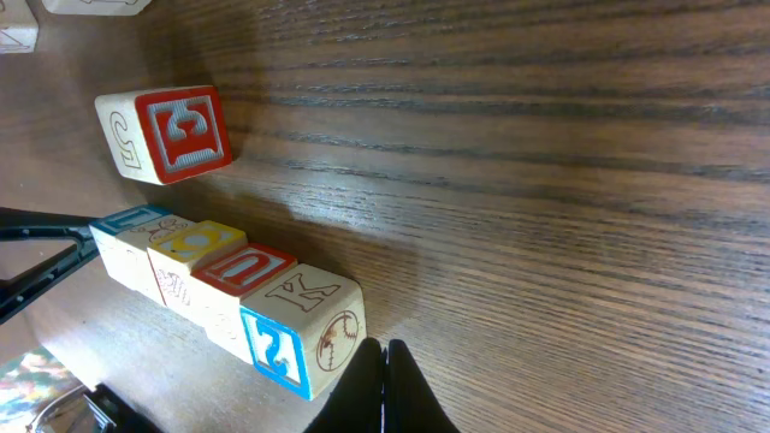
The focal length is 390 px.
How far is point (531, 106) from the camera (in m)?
0.083
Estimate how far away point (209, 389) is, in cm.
27.0
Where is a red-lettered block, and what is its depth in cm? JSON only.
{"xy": [161, 122], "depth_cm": 12.8}
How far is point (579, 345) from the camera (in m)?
0.097
